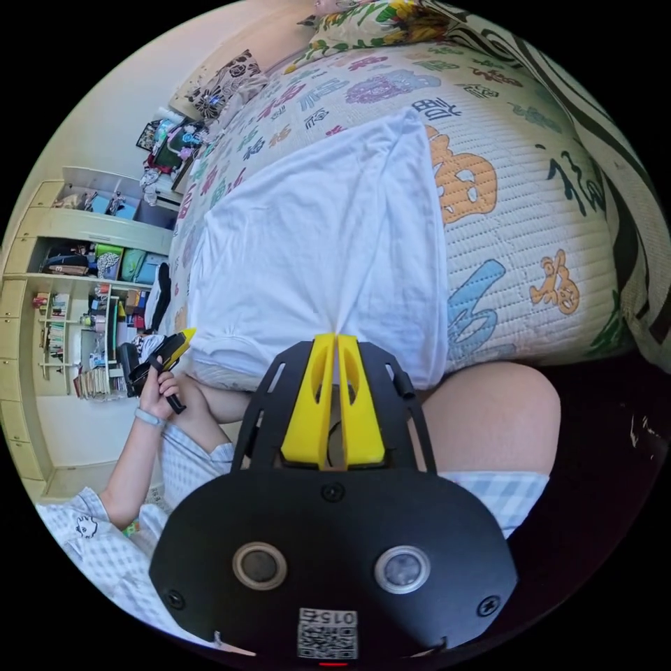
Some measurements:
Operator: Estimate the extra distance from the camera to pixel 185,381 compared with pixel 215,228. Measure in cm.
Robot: The depth of pixel 185,381 minus the depth of pixel 215,228 comes out to 9.0cm.
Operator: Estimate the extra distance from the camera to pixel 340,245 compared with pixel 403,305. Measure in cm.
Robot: The depth of pixel 340,245 minus the depth of pixel 403,305 comes out to 3.7cm.
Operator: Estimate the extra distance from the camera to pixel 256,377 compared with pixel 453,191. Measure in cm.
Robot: The depth of pixel 256,377 minus the depth of pixel 453,191 comes out to 20.3cm.
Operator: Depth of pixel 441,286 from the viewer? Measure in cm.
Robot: In this image, the depth of pixel 441,286 is roughly 17.5cm.
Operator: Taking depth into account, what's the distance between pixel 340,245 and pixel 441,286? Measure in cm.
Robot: Measured in 3D, the distance from pixel 340,245 to pixel 441,286 is 13.1cm.
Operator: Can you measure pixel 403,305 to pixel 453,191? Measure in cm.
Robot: Pixel 403,305 and pixel 453,191 are 15.1cm apart.
